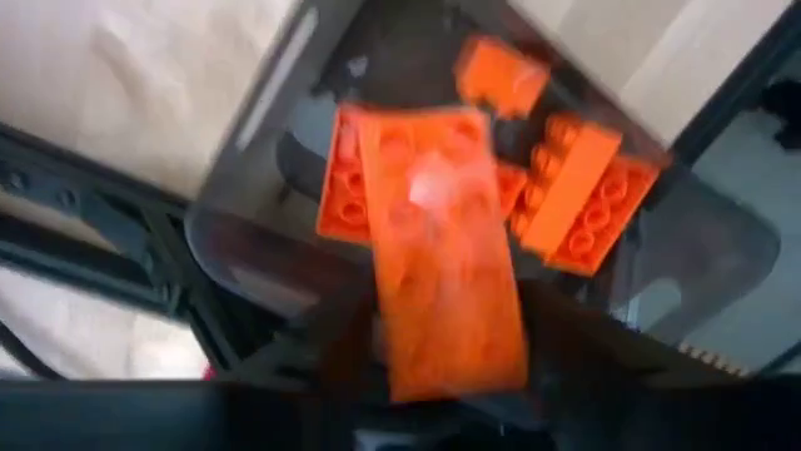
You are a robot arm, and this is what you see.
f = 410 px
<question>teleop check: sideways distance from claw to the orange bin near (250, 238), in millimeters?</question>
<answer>left 69</answer>
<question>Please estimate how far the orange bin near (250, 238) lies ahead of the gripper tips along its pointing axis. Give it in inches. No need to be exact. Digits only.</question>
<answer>2</answer>
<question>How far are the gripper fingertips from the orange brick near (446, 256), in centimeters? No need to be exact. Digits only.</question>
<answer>2</answer>
